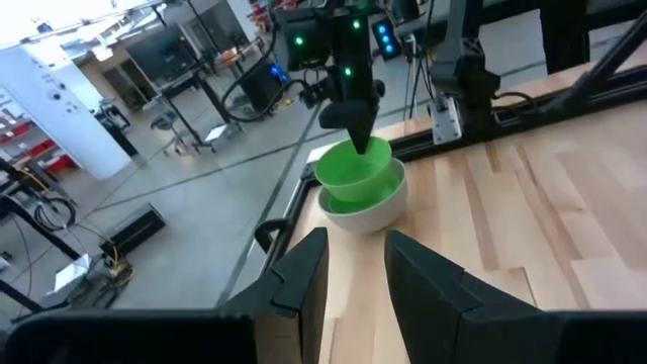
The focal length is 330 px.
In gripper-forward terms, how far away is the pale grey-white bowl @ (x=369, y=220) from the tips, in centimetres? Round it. 34 cm
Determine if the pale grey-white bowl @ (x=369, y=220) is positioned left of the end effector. no
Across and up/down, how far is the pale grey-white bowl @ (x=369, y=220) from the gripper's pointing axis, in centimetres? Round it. right by 5 cm, then down by 16 cm
